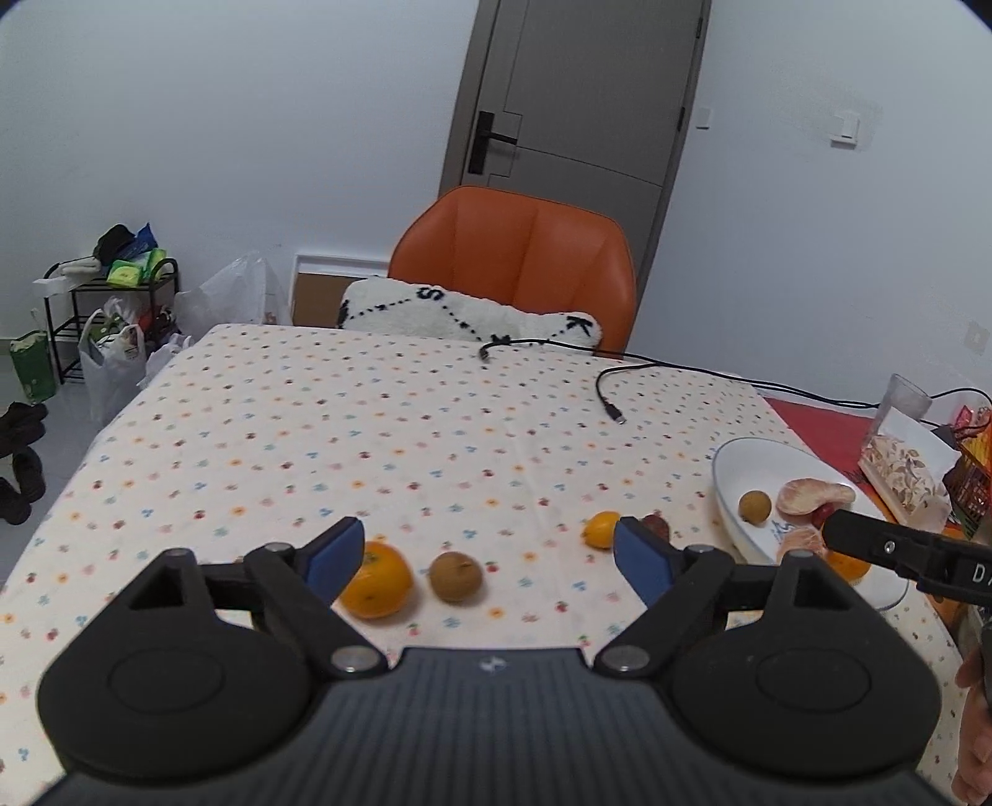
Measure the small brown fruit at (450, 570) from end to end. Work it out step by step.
Actual span ≈ 2.7 cm
Opposite edges: (438, 555), (470, 596)
Apparent span = √((470 - 438)² + (596 - 555)²) = 52 px
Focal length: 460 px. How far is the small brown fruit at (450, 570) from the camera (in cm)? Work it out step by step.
Depth = focal length × actual span / apparent span = 460 × 2.7 / 52 = 23.9 cm
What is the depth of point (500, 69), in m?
1.295
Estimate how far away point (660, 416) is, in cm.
46.7
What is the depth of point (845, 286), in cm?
84.5
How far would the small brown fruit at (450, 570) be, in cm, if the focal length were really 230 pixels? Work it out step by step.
Depth = focal length × actual span / apparent span = 230 × 2.7 / 52 = 11.9 cm
